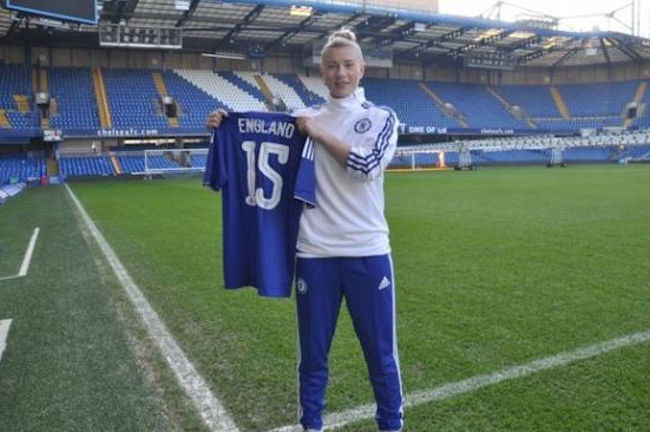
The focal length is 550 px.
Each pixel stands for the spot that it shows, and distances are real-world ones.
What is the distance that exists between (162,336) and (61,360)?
0.76 metres

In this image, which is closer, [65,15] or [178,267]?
[178,267]

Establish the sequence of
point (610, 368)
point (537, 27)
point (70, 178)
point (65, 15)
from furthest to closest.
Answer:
point (537, 27) → point (70, 178) → point (65, 15) → point (610, 368)

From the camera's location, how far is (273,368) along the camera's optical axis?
3.76 metres

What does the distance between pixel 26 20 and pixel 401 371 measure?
36492 mm

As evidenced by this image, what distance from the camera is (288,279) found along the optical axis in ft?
8.87

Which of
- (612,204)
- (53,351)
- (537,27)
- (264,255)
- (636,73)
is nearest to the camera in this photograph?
(264,255)

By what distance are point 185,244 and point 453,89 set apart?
47883mm

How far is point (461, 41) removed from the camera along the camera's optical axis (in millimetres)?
45559

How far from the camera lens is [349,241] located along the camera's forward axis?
2.49 meters

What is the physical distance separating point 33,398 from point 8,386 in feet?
1.11

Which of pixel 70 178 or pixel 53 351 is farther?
pixel 70 178

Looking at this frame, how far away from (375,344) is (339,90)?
1170mm

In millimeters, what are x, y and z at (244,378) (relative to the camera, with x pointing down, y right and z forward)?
(1055, -521, 3603)

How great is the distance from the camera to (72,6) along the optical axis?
58.5 feet

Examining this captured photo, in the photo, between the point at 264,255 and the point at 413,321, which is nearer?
the point at 264,255

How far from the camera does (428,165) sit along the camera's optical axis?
42.9 meters

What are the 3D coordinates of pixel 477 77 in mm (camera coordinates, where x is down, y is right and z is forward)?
(-13866, 15232, 55306)

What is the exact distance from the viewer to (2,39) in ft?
123

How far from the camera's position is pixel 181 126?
38650 millimetres

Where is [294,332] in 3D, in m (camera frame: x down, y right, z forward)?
(0.96, -0.25, 4.58)

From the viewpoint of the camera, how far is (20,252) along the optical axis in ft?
29.3

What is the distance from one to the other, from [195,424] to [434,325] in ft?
7.25
